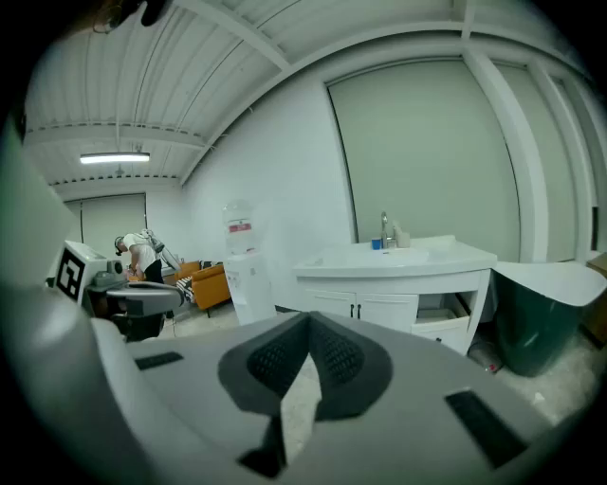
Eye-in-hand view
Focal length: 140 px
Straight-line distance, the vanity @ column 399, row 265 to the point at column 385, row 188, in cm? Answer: Approx. 79.6 centimetres
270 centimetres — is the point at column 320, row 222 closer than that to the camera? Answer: Yes
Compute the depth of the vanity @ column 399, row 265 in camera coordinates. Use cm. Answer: Approx. 55.7 centimetres
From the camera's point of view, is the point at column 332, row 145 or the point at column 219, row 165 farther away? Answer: The point at column 219, row 165
